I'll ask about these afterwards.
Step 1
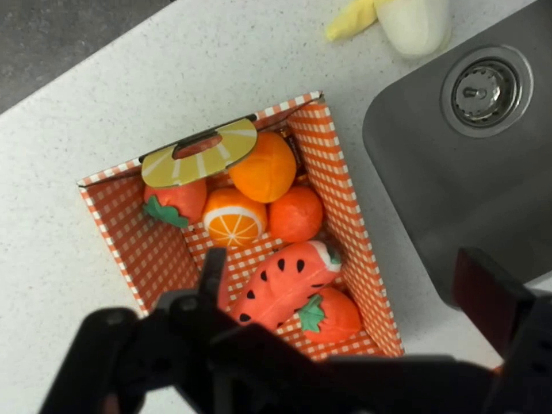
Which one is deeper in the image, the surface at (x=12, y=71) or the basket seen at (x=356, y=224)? The surface at (x=12, y=71) is the farther one.
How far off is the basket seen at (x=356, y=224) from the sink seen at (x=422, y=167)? Just about 136 millimeters.
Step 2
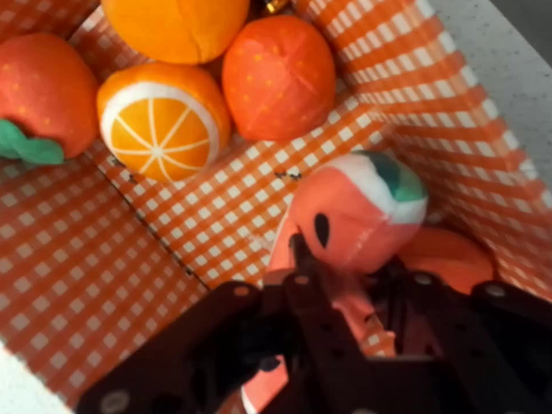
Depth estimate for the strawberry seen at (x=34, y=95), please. Roughly 158 millimeters.
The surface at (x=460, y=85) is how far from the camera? Estimated at 112 millimeters.
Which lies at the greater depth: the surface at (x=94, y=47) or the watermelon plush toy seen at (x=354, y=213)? Farther: the surface at (x=94, y=47)
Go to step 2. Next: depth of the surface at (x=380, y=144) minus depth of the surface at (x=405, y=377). My estimate is 118 millimeters.
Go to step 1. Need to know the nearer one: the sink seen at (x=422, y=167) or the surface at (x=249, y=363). The nearer one is the surface at (x=249, y=363).
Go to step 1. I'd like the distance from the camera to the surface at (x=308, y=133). The camera is 325 millimeters from the surface at (x=308, y=133).
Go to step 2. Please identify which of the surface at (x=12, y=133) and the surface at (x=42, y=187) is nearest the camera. The surface at (x=12, y=133) sits closer.
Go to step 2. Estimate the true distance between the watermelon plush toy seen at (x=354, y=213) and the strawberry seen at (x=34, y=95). About 128 millimeters, straight-line.
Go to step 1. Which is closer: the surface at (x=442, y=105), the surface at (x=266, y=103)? The surface at (x=266, y=103) is closer to the camera.
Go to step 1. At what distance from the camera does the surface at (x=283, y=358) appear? Close to 88 millimeters.
